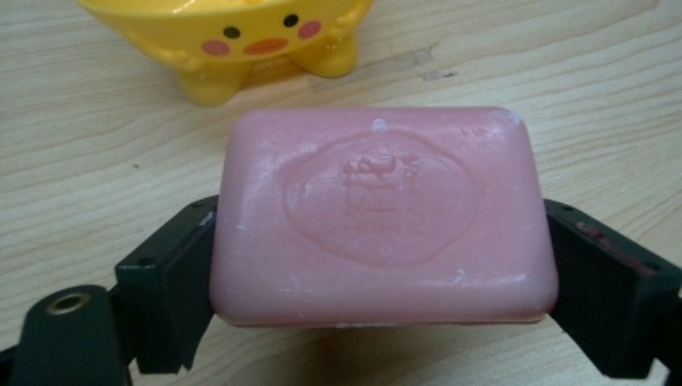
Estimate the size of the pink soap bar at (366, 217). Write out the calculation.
Real size ≈ 7.4 cm
Edge pixels: (217, 217), (544, 217)
Size in the image = 544 − 217 = 327 px
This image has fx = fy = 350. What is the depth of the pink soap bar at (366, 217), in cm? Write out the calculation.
Distance from the camera = focal length × real size ÷ size in the image = 350 × 7.4 ÷ 327 = 7.9 cm
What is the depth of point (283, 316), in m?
0.072
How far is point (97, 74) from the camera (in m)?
0.175
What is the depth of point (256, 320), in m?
0.073
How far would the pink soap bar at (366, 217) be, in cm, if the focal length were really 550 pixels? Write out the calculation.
Distance from the camera = focal length × real size ÷ size in the image = 550 × 7.4 ÷ 327 = 12.4 cm
